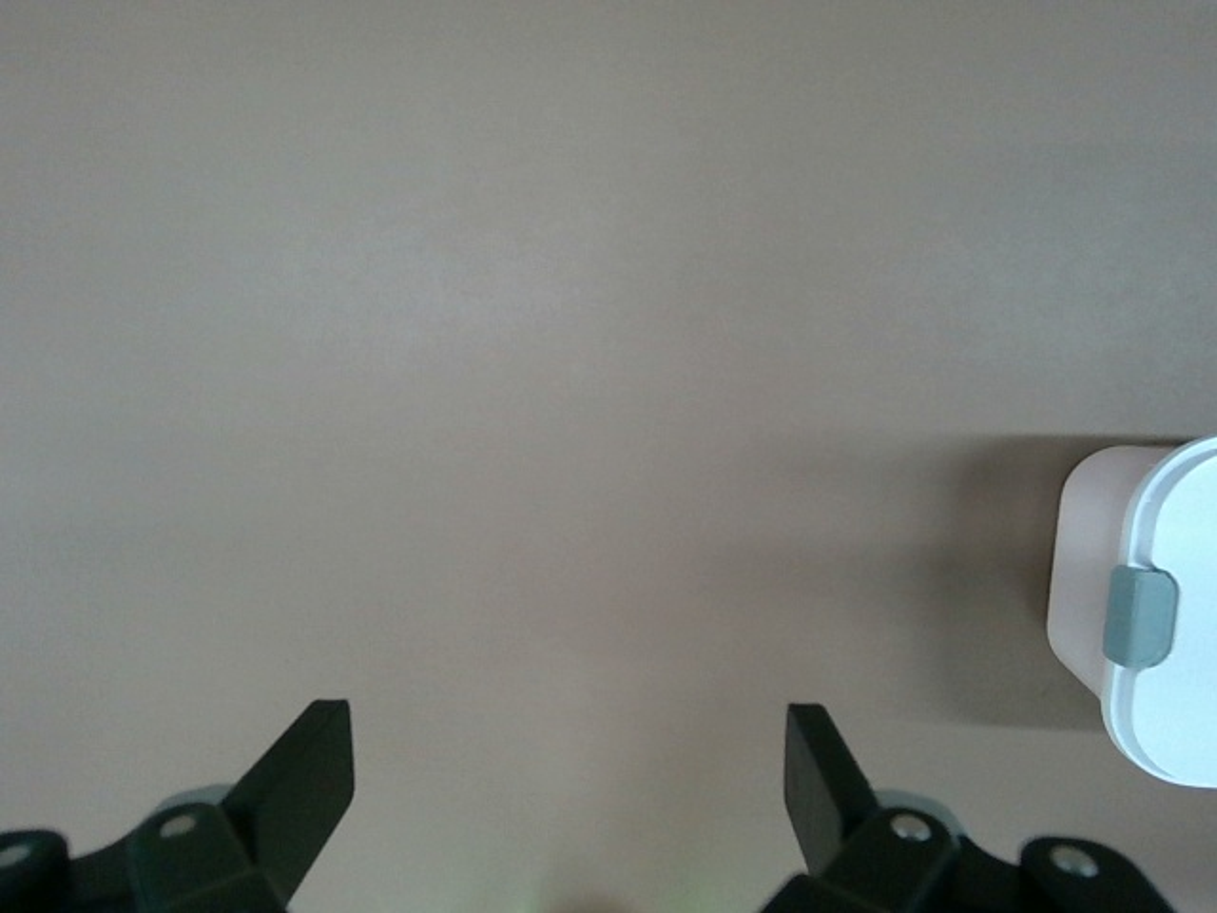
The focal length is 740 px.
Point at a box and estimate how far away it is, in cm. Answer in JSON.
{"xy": [1141, 609], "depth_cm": 46.6}
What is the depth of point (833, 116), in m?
0.588
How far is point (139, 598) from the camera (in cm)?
68.8
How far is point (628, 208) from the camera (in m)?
0.609
